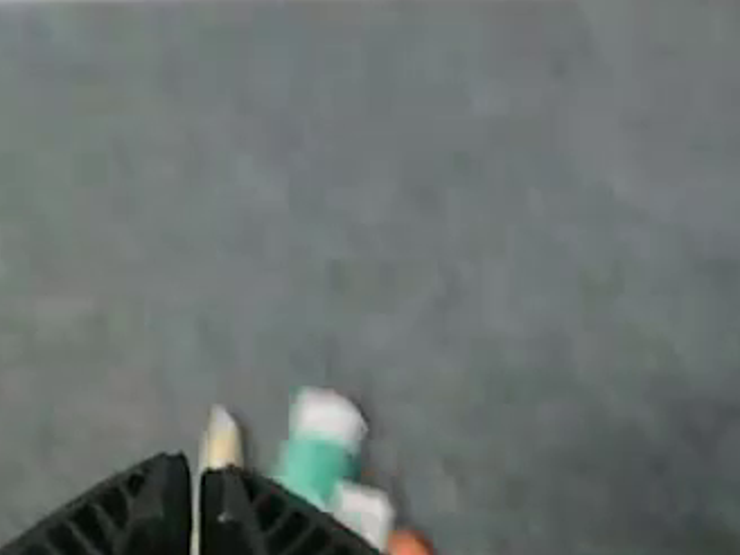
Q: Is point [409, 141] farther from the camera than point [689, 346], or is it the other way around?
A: point [409, 141]
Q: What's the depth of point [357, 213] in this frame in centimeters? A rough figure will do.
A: 37
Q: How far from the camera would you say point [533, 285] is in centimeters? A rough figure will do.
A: 35
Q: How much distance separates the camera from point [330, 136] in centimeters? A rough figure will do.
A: 39
